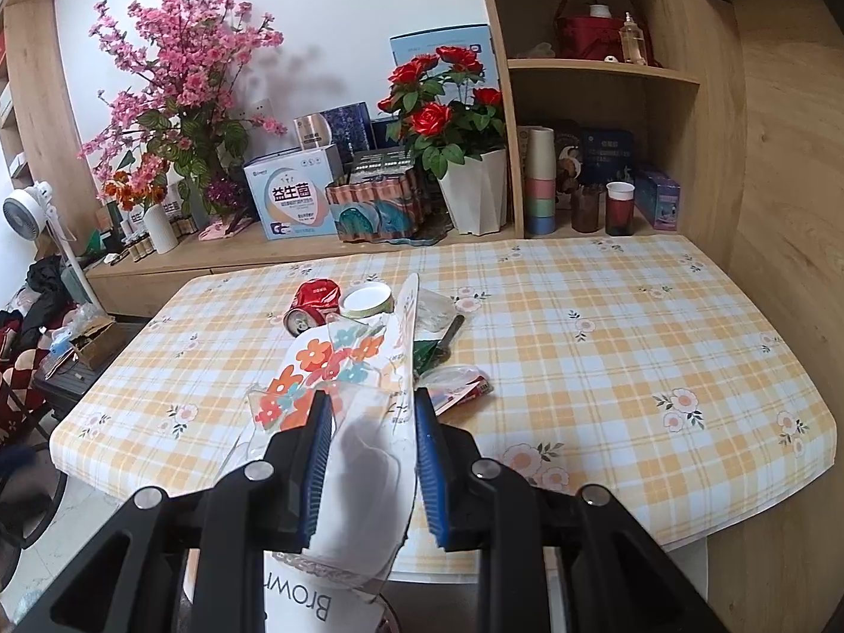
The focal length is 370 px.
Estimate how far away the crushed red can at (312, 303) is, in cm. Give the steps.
Physical size ≈ 9.2 cm
Endpoints: (284, 316), (340, 292)
Apparent size = sqrt((340 - 284)^2 + (316 - 292)^2) = 61 px
Distance from the camera = focal length * physical size / apparent size = 370 * 9.2 / 61 = 55.8 cm
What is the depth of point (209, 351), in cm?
57.6
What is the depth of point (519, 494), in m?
0.066
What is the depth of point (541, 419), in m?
0.340
